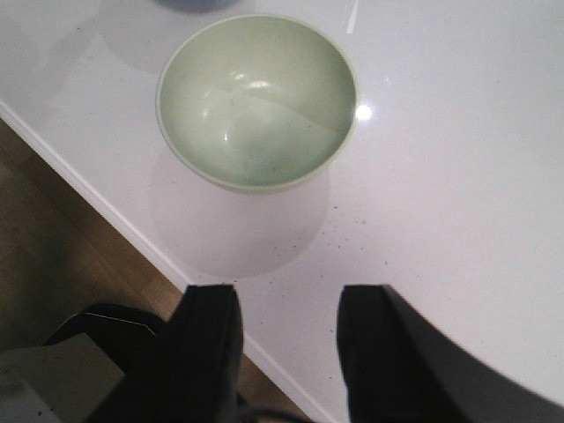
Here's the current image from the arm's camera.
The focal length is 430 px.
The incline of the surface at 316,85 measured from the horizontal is 61°.
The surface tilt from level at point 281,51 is 66°.
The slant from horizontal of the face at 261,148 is 10°.
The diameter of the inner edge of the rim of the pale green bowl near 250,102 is 4.8 inches.
